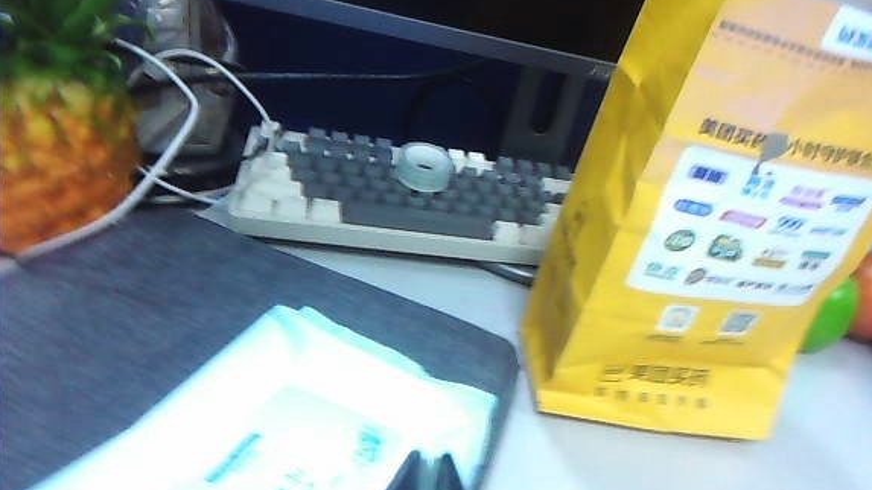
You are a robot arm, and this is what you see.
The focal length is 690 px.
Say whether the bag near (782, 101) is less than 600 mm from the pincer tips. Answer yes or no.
Yes.
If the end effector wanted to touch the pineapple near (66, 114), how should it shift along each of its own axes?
Left 234 mm; down 74 mm; forward 291 mm.
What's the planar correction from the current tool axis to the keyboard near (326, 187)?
Left 123 mm; down 174 mm.
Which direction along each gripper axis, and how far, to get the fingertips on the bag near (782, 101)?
Right 137 mm; down 39 mm; forward 230 mm.
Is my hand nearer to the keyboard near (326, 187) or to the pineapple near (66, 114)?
The pineapple.
